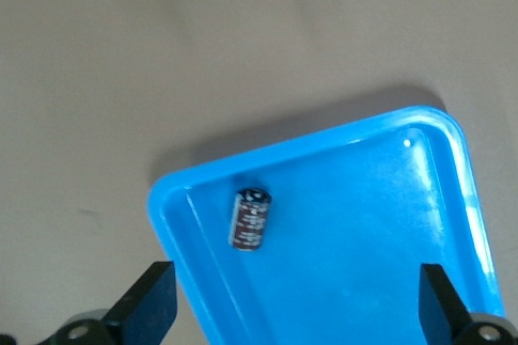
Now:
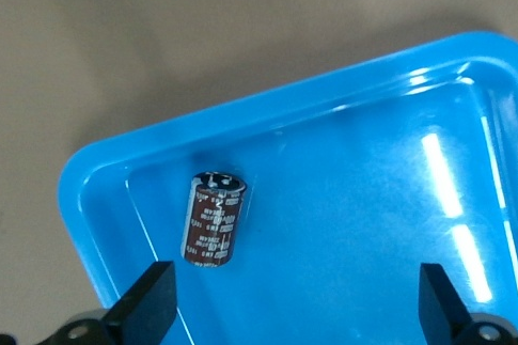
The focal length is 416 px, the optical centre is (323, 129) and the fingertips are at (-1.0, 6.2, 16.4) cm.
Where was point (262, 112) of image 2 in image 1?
[282, 156]
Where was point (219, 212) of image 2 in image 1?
[254, 216]
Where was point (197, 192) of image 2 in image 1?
[239, 204]
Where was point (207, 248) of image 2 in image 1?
[247, 239]
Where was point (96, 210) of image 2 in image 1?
[172, 217]
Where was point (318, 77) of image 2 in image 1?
[317, 134]
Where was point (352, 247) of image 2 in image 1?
[343, 236]
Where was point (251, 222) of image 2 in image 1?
[275, 221]
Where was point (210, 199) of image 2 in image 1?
[249, 208]
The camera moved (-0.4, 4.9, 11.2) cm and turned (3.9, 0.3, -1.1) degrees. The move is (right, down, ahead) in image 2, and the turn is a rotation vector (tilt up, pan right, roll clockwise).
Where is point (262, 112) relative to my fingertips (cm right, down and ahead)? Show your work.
In image 1: (282, 156)
Lens distortion: small
Without the rotation = (282, 156) rotated by (-3.9, -0.3, 1.1) degrees = (279, 184)
Parallax in y = 184 - 112 = 72 px
Pixels from centre = 184 - 129 = 55 px
Depth = (focal length * move down - pixels from centre * move ahead) / parallax = (416 * 4.9 - 55 * 11.2) / 72 = (2038.4 - 616) / 72 = 1422.4 / 72 = 19.8 cm
Right of the camera = (x - centre x) * depth / focal length = (262 - 323) * 19.8 / 416 = -2.9 cm
Down from the camera = (y - centre y) * depth / focal length = (112 - 129) * 19.8 / 416 = -0.8 cm
From the fingertips = (right, down, depth) - fingertips = (-2.9, -0.8, 19.8) - (-1.0, 6.2, 16.4) = (-1.9, -7.0, 3.4) cm
Is that point where the fingertips would close? no
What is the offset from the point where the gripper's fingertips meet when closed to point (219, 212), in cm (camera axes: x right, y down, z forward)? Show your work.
In image 1: (254, 216)
Lens distortion: small
Without the rotation = (254, 216) rotated by (-3.9, -0.3, 1.1) degrees = (249, 245)
Parallax in y = 245 - 212 = 33 px
Pixels from centre = 245 - 129 = 116 px
Depth = (focal length * move down - pixels from centre * move ahead) / parallax = (416 * 4.9 - 116 * 11.2) / 33 = (2038.4 - 1299.2) / 33 = 739.2 / 33 = 22.4 cm
Right of the camera = (x - centre x) * depth / focal length = (219 - 323) * 22.4 / 416 = -5.6 cm
Down from the camera = (y - centre y) * depth / focal length = (212 - 129) * 22.4 / 416 = 4.5 cm
From the fingertips = (right, down, depth) - fingertips = (-5.6, 4.5, 22.4) - (-1.0, 6.2, 16.4) = (-4.6, -1.7, 6.0) cm
Is that point where the fingertips would close? no
